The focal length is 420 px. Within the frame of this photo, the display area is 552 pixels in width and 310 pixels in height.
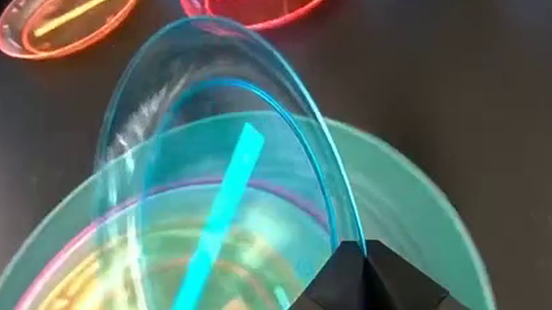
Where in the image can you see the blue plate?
[225, 193]

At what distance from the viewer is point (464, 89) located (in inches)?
10.62

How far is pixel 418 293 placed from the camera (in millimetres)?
71

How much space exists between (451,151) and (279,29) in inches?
7.07

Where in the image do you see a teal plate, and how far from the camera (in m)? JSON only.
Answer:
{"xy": [432, 245], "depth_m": 0.185}

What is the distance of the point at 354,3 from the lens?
348 millimetres

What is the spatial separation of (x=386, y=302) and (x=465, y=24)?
28.4cm

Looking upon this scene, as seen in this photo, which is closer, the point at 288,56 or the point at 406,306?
the point at 406,306

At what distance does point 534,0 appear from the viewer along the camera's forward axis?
29.4 centimetres

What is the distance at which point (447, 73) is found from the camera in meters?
0.281

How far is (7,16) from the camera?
0.469 m

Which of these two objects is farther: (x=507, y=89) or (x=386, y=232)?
(x=507, y=89)

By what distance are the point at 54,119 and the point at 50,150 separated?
3.5 cm

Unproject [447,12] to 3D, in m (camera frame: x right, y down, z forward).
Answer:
(0.129, -0.107, 0.313)

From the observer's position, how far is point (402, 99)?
28.0 cm

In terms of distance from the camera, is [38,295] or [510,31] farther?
[510,31]

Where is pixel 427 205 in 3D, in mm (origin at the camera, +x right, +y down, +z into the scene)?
(71, 23, 190)

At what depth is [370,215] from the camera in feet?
0.675

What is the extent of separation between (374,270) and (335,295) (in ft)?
0.051
